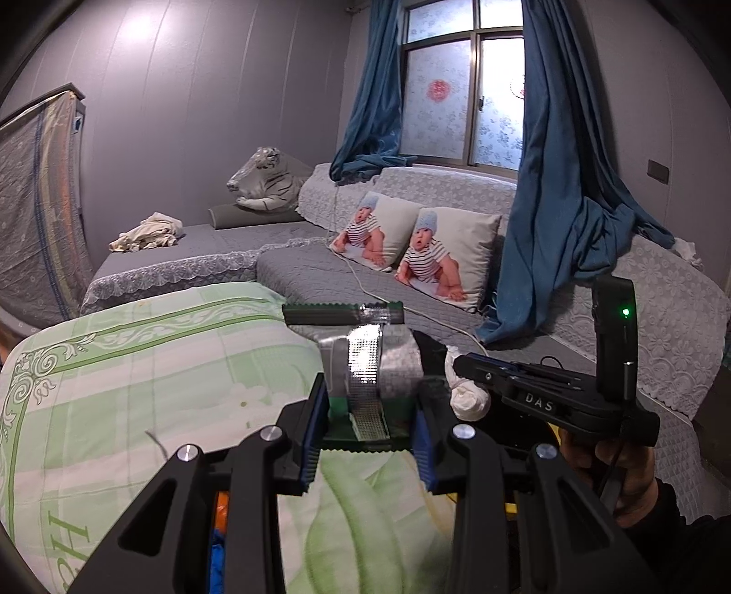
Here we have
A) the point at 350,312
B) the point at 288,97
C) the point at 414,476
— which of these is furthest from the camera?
the point at 288,97

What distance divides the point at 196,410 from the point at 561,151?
4.373 feet

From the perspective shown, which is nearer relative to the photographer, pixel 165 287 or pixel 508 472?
pixel 508 472

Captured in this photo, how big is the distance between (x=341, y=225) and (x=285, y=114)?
126.5 centimetres

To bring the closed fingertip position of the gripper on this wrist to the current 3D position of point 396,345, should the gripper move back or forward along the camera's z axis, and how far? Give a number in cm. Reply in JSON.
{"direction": "back", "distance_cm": 3.5}

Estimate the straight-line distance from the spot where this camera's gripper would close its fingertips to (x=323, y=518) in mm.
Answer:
183

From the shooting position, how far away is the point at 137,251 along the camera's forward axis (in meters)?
1.248

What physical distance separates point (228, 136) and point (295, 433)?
241.6 cm

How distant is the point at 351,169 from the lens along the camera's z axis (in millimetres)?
1674

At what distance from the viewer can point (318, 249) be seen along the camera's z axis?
4.733ft

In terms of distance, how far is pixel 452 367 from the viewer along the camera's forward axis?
24.9 centimetres

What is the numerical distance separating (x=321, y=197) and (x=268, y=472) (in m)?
2.081

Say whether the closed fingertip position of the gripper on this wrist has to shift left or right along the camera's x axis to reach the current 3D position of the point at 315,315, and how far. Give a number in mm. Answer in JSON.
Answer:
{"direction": "left", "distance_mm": 20}

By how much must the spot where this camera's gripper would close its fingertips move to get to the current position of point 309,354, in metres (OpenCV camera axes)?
(-0.093, 0.038, 0.326)

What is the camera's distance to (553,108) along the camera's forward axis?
0.722m

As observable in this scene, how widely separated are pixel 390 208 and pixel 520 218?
63.1cm

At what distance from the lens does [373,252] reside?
1.261m

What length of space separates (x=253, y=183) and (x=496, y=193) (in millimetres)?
1703

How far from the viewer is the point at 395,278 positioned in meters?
1.191

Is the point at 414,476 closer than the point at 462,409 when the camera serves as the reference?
No

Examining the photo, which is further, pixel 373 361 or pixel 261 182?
pixel 261 182

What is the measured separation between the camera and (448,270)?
1.016 meters

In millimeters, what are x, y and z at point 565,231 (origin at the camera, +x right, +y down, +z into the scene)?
(710, -281, 786)

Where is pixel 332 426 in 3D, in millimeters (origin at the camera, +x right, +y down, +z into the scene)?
(-13, 43, 97)

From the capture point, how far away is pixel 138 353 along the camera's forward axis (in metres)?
0.370

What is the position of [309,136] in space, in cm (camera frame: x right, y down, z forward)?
(-50.9, -156.0, 213.9)

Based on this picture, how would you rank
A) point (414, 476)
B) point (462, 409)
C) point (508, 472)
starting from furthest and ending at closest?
point (414, 476)
point (462, 409)
point (508, 472)
